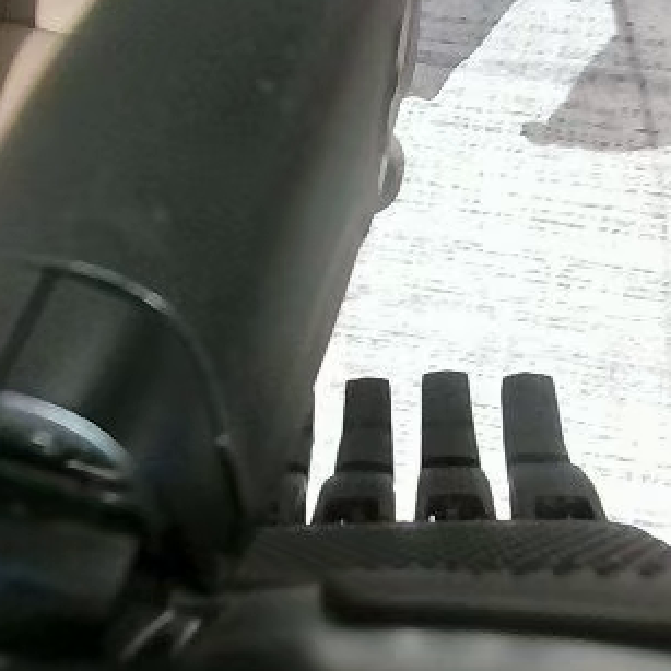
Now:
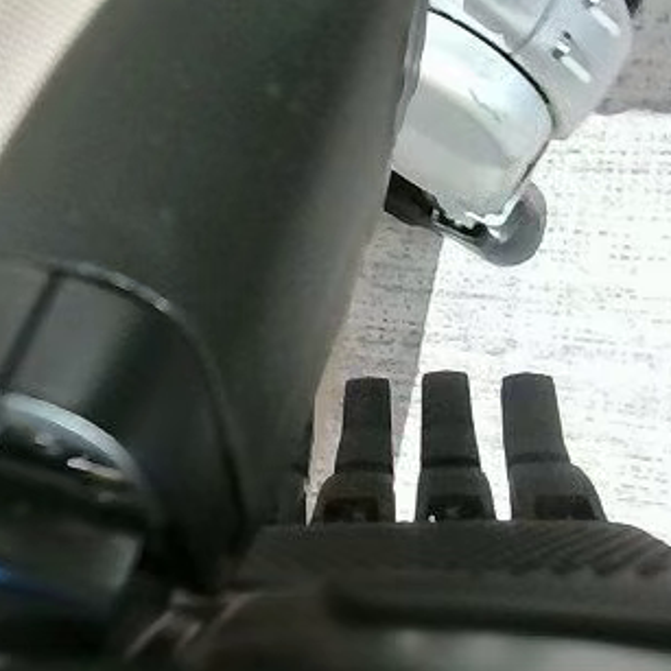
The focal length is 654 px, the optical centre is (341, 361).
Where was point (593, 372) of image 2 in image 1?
[439, 320]
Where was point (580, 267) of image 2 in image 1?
[432, 218]
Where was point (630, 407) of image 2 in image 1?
[471, 356]
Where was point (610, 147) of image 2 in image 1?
[467, 103]
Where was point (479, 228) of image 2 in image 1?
hidden
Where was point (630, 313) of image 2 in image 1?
[476, 266]
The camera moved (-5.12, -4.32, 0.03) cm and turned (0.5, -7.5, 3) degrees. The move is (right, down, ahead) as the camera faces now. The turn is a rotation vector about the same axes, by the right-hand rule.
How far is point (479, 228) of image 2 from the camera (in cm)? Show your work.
Match in image 1: hidden, so can't triangulate
Depth ≈ 50.9 cm
